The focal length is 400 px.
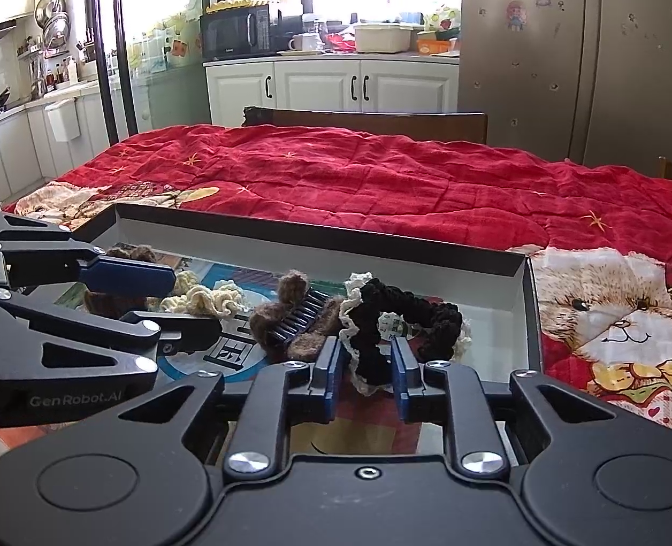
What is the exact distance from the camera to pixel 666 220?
11.67 inches

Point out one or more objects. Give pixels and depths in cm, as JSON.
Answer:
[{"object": "red blanket", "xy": [397, 181], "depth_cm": 38.3}]

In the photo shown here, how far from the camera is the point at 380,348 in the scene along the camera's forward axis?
15.2 cm

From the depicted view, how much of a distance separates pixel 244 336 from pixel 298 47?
1914 millimetres

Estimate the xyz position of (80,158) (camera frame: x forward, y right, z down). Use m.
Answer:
(2.442, -1.926, -0.812)

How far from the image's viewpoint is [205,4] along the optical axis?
6.065ft

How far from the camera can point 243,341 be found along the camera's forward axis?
214mm

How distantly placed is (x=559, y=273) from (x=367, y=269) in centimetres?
13.9

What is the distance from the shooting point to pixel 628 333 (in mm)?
196

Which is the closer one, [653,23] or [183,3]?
[653,23]

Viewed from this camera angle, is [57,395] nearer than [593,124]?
Yes

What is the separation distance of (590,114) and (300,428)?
128.7 centimetres

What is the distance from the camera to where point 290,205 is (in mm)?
366

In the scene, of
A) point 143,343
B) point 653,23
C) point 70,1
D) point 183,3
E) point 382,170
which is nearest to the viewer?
point 143,343

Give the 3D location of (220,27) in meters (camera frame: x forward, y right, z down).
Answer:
(1.735, -0.630, -1.263)

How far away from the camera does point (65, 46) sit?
2.68m

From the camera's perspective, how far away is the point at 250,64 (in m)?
1.76
